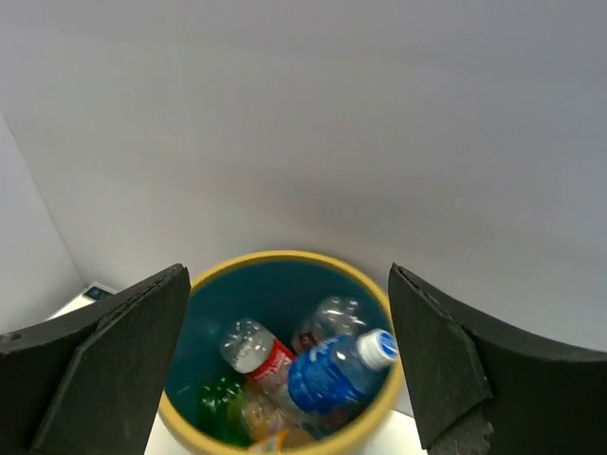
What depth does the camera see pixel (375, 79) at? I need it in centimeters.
33

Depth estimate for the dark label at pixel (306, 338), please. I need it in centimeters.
43

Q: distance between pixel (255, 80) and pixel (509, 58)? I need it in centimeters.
23

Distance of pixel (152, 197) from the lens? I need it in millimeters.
561

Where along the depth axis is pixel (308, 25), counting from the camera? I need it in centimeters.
33

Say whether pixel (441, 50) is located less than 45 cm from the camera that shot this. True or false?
true

